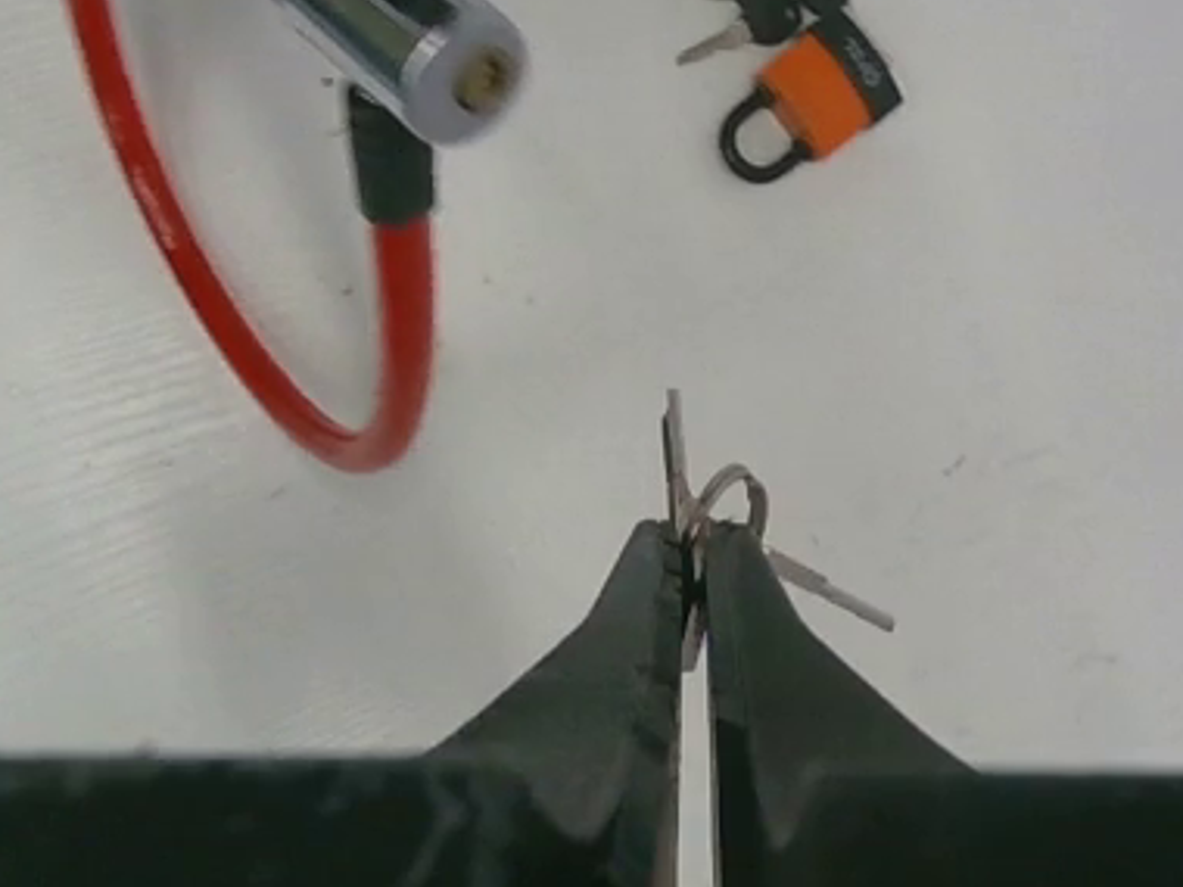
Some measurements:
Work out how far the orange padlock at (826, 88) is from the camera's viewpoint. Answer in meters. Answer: ~0.458 m
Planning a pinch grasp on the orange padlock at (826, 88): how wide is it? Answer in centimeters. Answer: ~4.2 cm
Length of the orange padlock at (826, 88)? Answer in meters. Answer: ~0.070 m
